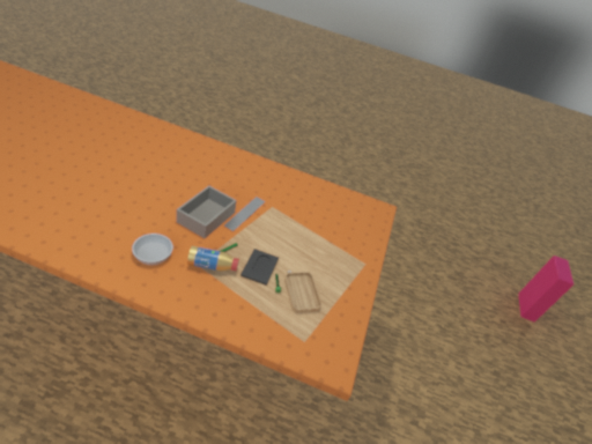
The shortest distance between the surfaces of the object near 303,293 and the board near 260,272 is 0.033m.
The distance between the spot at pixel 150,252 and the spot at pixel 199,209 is 0.190m.
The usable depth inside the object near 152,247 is 0.018m.
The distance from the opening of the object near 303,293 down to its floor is 0.010m.
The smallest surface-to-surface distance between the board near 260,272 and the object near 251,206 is 0.080m.
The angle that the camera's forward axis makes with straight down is 48°.
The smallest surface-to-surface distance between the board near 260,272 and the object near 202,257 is 0.012m.
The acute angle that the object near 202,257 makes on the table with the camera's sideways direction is 6°.
